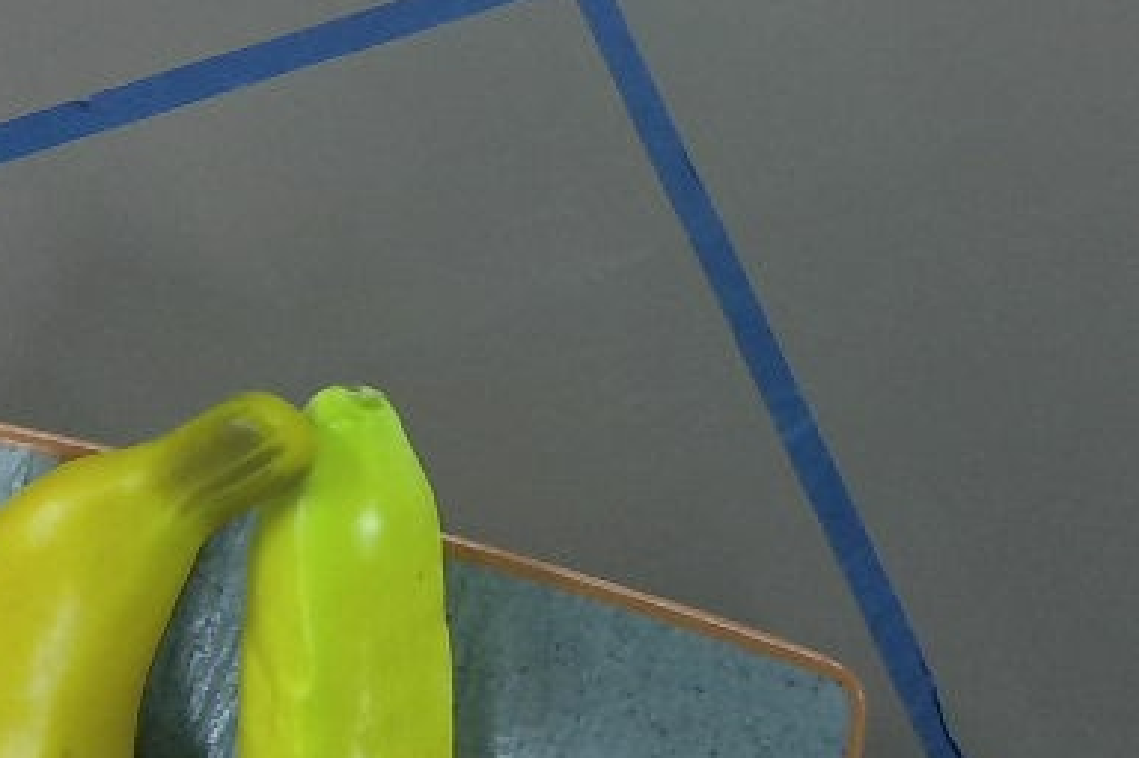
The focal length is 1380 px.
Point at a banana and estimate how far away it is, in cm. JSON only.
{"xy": [343, 720], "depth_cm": 23.4}
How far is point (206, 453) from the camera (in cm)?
23.0
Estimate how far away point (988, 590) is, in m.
0.35
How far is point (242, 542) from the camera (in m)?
0.26
